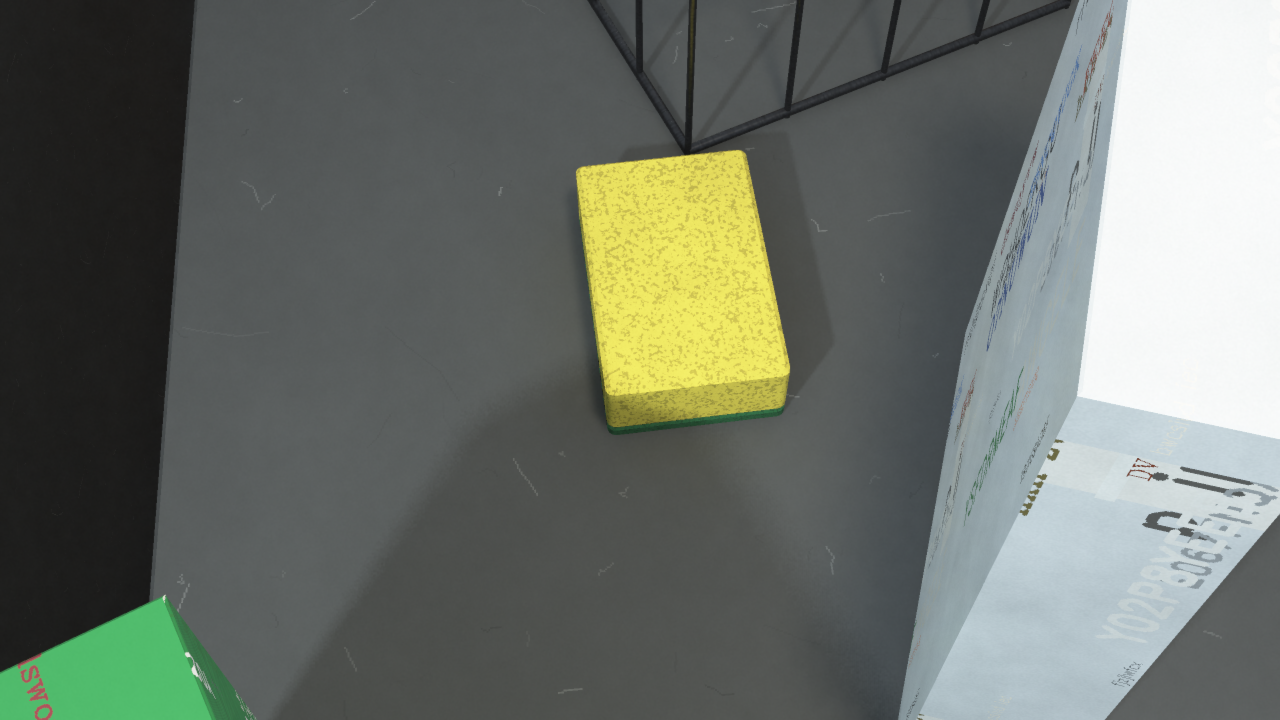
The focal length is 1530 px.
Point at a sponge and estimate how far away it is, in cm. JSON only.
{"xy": [680, 293], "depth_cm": 62.3}
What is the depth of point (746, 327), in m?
0.61
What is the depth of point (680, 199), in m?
0.65
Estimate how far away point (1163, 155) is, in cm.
34.2
